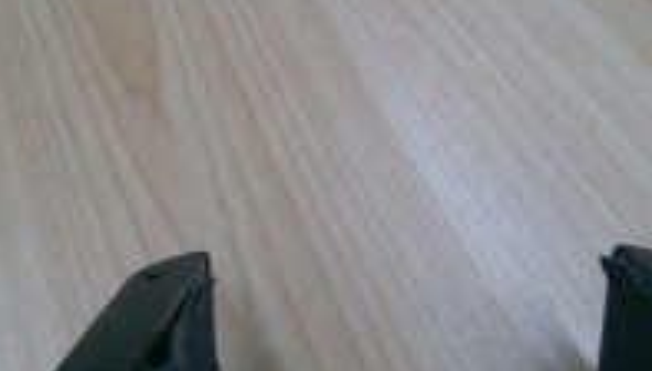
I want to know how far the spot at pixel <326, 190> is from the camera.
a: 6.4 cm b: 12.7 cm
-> b
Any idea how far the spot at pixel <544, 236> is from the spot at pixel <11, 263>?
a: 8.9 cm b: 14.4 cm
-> a
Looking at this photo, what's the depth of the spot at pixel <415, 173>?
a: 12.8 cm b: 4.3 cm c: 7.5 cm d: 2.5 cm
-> a
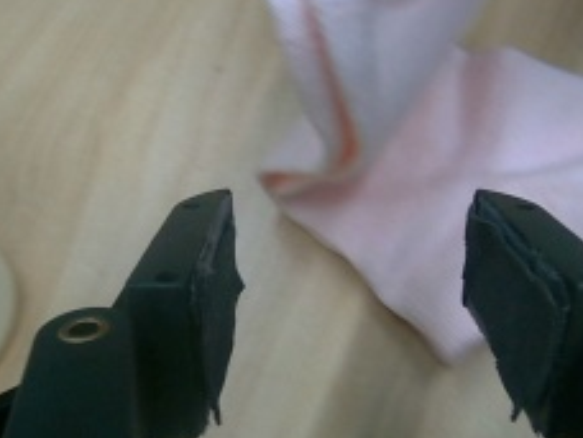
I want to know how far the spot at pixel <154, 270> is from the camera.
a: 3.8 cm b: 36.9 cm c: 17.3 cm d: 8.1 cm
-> d
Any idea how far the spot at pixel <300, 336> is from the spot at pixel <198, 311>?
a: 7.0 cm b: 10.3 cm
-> a
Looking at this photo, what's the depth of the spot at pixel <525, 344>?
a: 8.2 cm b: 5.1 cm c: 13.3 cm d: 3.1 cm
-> a
